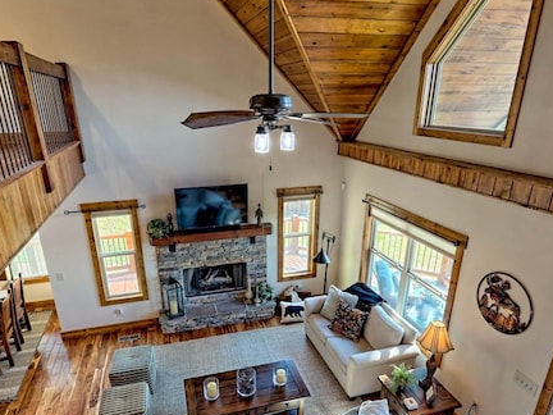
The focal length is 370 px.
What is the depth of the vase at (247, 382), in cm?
410.2
